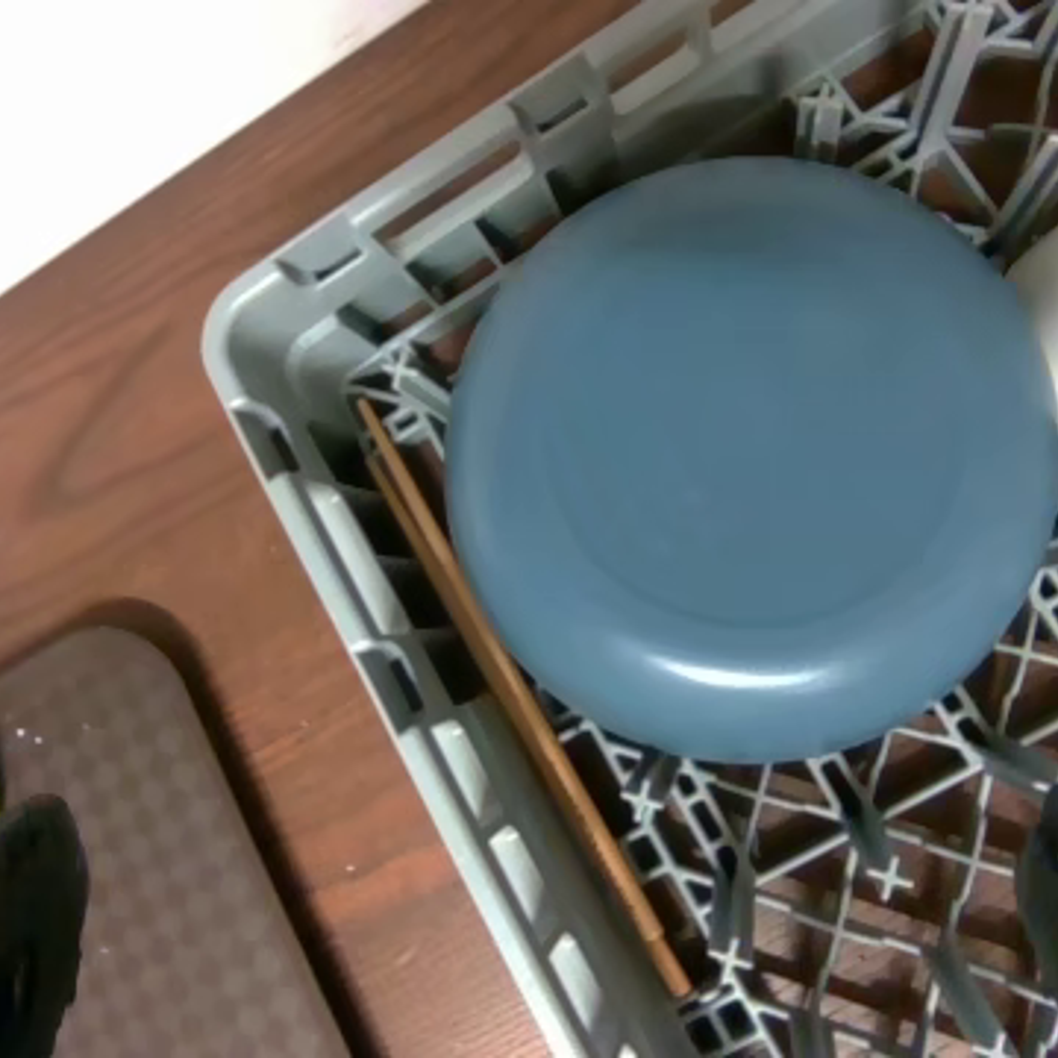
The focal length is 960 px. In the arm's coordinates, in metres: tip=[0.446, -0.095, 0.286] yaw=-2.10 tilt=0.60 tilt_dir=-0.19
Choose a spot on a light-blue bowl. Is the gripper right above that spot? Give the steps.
Light-blue bowl: at (759, 442)
Where the gripper would land: (687, 727)
Gap right in the picture ≈ 0.023 m
Gap up in the picture ≈ 0.082 m
Picture right, in the arm's axes = (cos(yaw), sin(yaw)) = (cos(-2.10), sin(-2.10)) = (-0.505, -0.863)
Picture up, in the arm's axes = (-sin(yaw), cos(yaw)) = (0.863, -0.505)
Move = gap right * picture right + gap up * picture up = 0.023 * (-0.505, -0.863) + 0.082 * (0.863, -0.505) = (0.059, -0.061) m
Goal = tip + move = (0.446, -0.095) + (0.059, -0.061) = (0.505, -0.156) m
Distance to move = sqrt(0.059^2 + (-0.061)^2) = 0.085 m
Lined up (within 0.02 m)? 0.085 >= 0.02, so no
